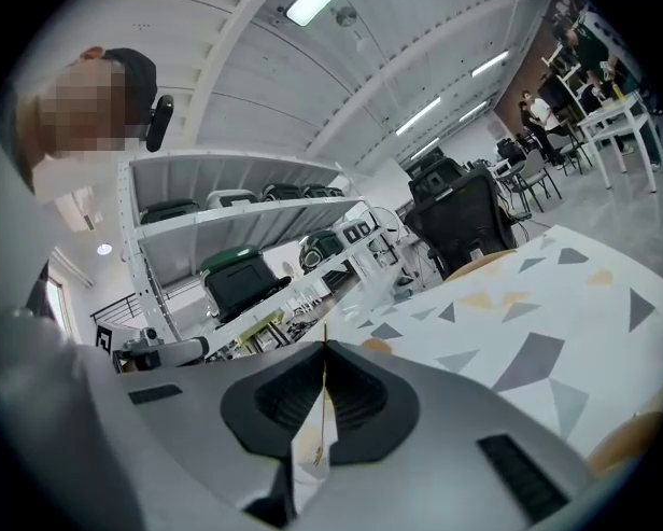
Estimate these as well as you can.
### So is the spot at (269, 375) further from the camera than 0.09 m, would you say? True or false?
false

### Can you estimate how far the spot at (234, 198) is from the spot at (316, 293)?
3.64 m

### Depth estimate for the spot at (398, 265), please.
1.62 m

